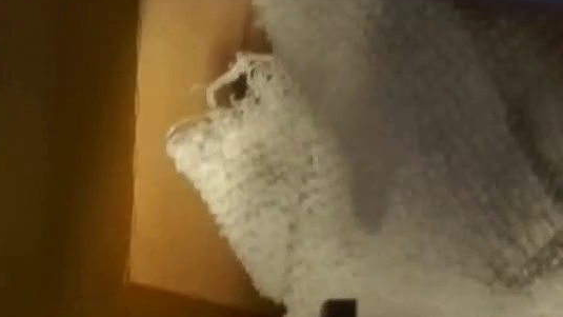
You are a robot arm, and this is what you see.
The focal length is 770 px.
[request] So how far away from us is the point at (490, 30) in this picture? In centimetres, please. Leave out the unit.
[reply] 22.1
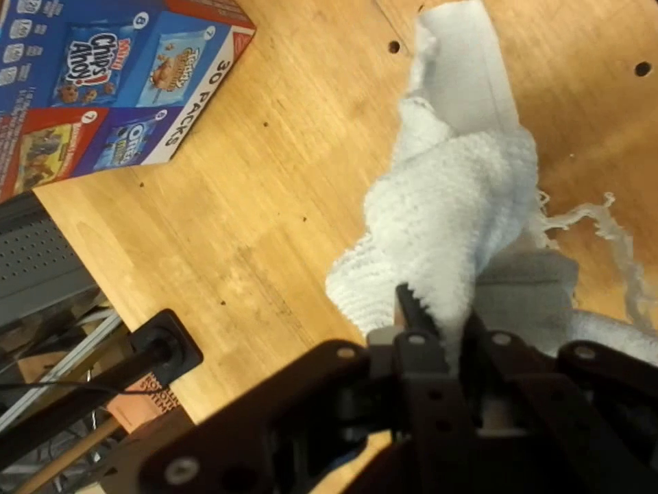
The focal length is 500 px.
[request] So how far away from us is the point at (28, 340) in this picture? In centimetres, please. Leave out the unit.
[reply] 199.5
